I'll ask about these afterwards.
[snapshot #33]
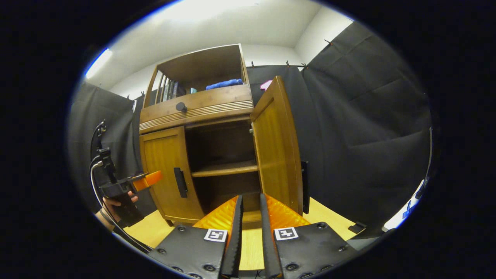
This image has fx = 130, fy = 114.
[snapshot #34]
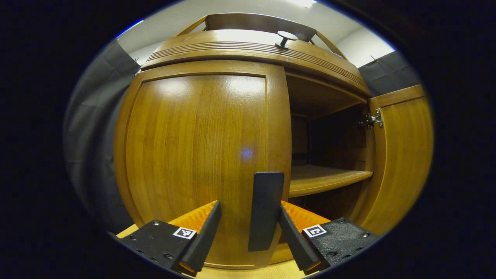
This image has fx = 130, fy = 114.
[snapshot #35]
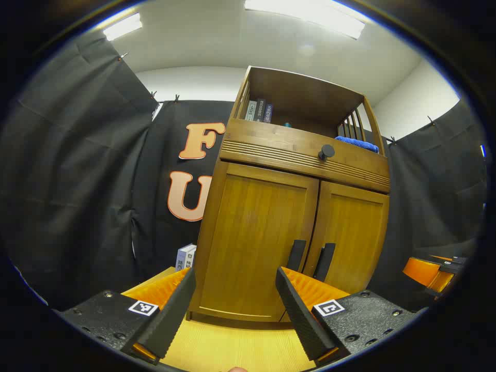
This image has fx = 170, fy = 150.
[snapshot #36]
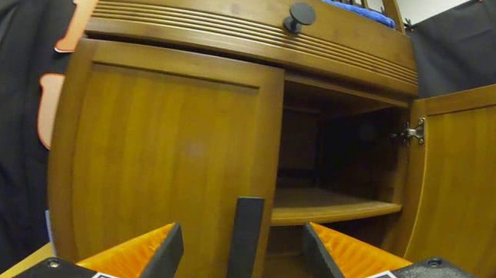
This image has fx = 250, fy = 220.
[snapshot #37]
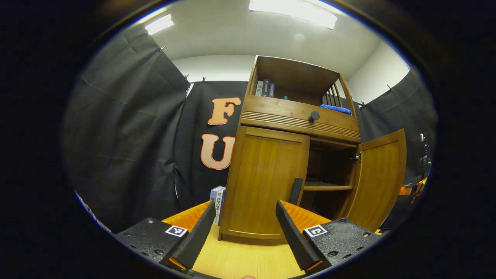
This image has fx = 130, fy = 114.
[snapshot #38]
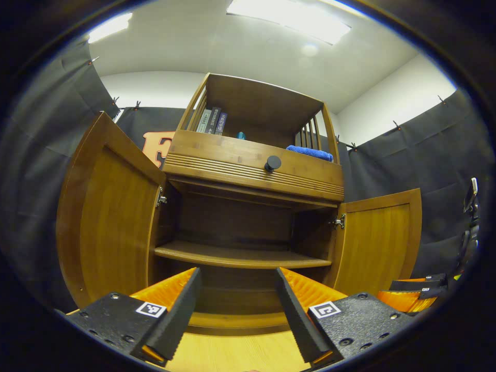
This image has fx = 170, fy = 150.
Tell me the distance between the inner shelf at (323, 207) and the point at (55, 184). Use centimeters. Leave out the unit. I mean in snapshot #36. 39.8
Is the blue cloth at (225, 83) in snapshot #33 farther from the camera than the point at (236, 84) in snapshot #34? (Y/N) Y
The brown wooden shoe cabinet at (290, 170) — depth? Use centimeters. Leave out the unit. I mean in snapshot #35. 42.8
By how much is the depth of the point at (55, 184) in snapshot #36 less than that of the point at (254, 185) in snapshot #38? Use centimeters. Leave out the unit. 20.7
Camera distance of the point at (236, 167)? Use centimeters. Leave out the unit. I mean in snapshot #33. 54.7
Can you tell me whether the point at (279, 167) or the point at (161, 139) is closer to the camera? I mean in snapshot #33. point at (279, 167)
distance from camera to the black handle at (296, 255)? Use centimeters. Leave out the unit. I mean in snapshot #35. 35.2
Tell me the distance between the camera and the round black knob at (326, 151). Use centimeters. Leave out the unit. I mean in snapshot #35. 40.1
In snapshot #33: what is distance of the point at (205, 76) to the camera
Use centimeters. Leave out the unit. 70.4
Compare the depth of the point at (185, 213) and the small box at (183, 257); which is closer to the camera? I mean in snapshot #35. small box at (183, 257)
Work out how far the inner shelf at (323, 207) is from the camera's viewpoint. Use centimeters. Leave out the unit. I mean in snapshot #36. 39.6
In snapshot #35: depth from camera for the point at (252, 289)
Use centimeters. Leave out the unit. 36.5
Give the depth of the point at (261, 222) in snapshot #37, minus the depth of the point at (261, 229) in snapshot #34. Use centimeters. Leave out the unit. 27.7
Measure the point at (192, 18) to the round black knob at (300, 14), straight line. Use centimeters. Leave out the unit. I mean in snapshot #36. 14.3
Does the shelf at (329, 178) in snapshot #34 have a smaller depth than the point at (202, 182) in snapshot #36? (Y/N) Y
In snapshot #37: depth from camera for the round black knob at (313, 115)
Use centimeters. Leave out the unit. 41.5
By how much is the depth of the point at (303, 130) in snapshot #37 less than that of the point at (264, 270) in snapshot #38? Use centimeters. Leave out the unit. 29.6
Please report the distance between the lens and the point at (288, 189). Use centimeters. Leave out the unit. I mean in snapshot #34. 14.9
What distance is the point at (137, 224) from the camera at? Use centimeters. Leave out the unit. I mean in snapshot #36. 25.5
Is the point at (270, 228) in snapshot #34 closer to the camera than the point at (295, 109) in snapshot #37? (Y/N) Y
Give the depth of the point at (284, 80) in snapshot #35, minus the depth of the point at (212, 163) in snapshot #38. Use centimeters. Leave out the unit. 22.7
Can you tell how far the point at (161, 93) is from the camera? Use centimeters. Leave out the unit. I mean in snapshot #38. 158.6
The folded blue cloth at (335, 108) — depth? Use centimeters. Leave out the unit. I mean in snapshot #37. 48.0
